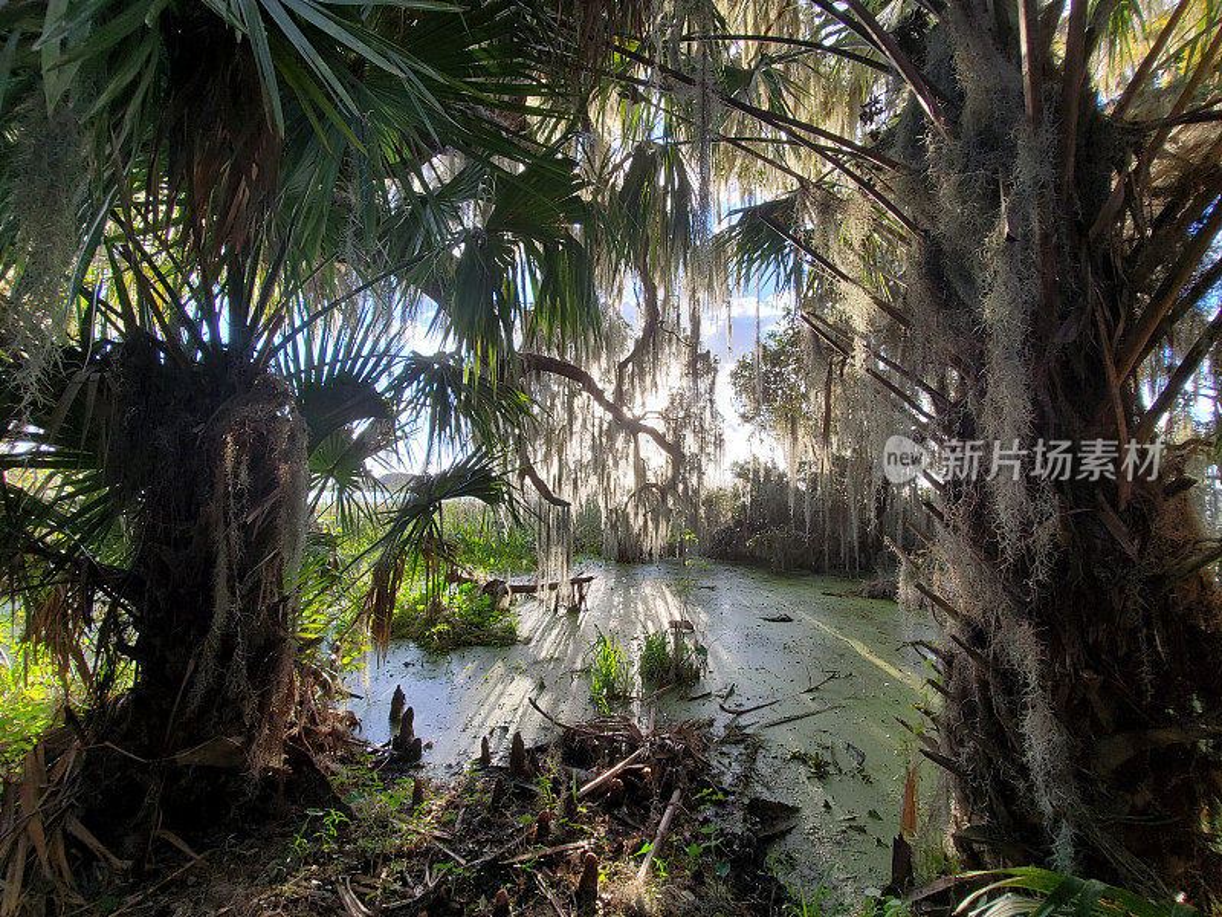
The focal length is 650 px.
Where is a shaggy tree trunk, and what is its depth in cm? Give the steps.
Position in the image: (200, 589)
Edges: (187, 827), (219, 369)
Apparent span = √((219 − 187)² + (827 − 369)²) = 459 px
Actual span ≈ 167.7 cm
Distance = focal length × actual span ÷ apparent span = 650 × 167.7 ÷ 459 = 237.5 cm
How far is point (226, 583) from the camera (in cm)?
238.4
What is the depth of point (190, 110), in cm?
180.7
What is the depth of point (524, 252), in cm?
328.4
